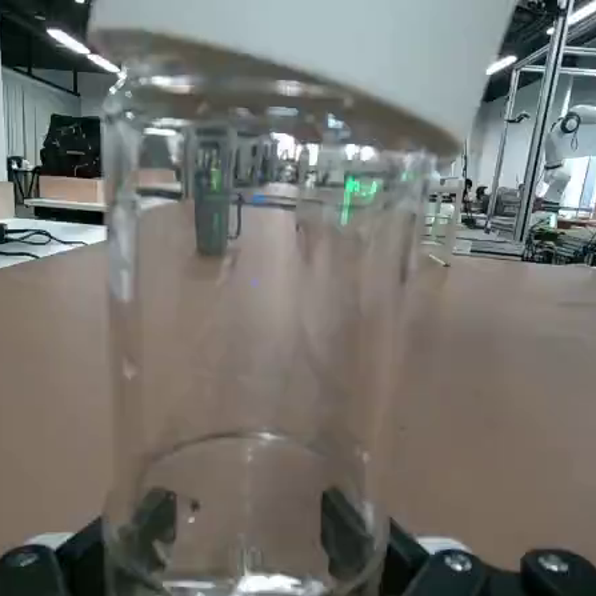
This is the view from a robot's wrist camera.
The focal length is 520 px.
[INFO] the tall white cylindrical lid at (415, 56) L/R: right
